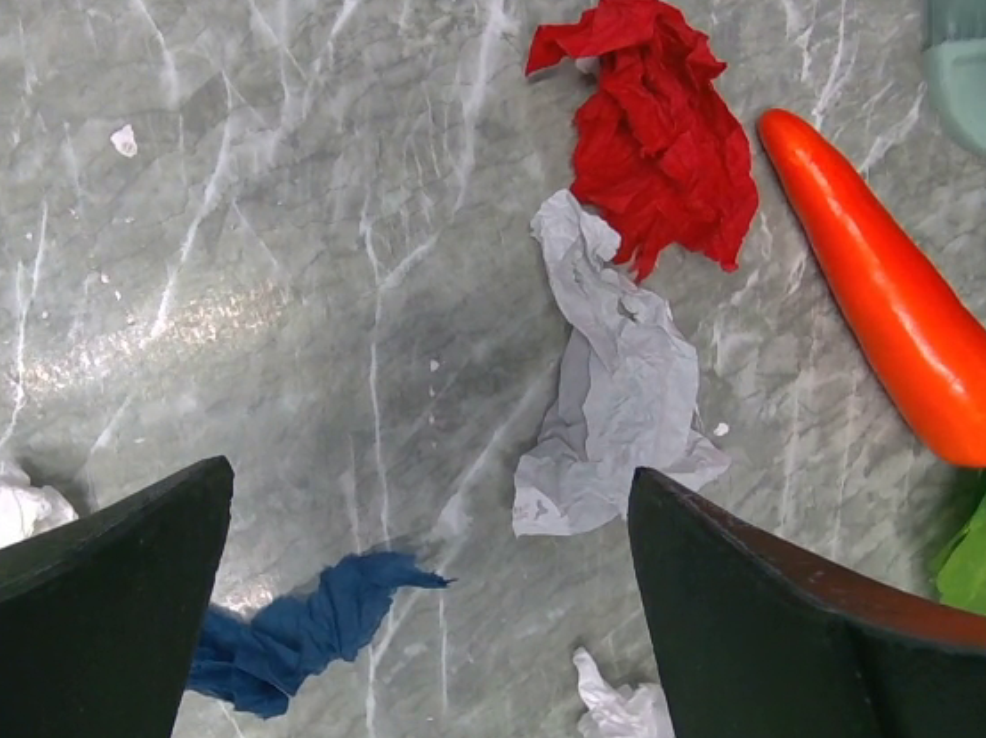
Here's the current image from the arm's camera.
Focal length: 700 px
If the gripper were directly over the red scrap at (661, 160) but should be over the white scrap at (4, 513), which way should it shift to correct the error, left or right?
Answer:
Left
Reading this photo left to right like a line of text, which comes first, the carrot or the red scrap at (661, 160)?
Answer:
The red scrap
In the horizontal range covered by the white scrap at (4, 513) and the carrot, is the carrot at the left or right end?
Answer:
Right
